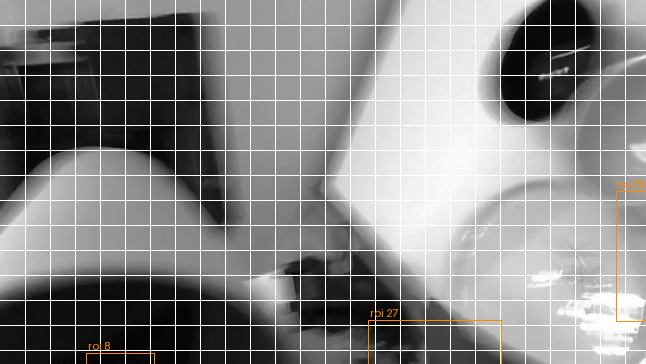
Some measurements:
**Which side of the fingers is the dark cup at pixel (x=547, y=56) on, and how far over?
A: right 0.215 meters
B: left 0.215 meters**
A: right 0.215 meters

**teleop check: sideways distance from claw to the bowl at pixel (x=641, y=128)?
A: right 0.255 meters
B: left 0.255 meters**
A: right 0.255 meters

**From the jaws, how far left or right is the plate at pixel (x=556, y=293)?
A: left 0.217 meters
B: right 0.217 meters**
B: right 0.217 meters

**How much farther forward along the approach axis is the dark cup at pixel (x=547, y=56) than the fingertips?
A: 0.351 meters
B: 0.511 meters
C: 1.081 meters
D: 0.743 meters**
A: 0.351 meters

